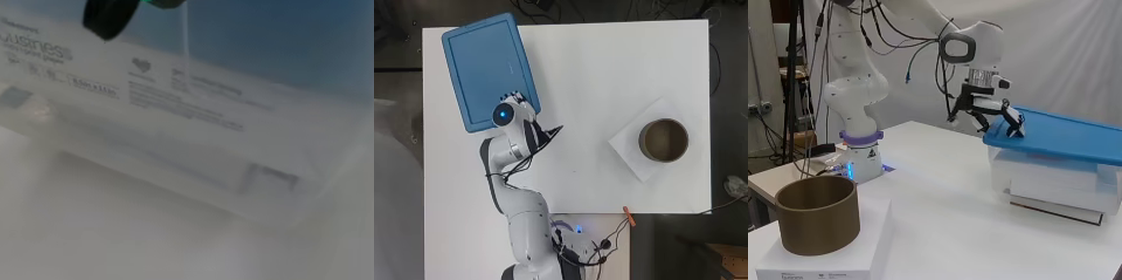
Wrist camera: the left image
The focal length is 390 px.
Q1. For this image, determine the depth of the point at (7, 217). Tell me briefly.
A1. Looking through the camera, the point at (7, 217) is about 29.1 centimeters away.

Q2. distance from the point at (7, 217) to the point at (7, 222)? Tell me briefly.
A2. The estimated distance from the point at (7, 222) to the point at (7, 217) is 0.4 centimeters.

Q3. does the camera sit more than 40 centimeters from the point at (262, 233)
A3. no

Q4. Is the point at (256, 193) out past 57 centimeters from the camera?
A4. no

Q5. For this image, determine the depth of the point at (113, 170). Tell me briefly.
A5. The camera sees the point at (113, 170) at a depth of 31.3 centimeters.

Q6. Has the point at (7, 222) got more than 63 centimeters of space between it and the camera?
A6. no

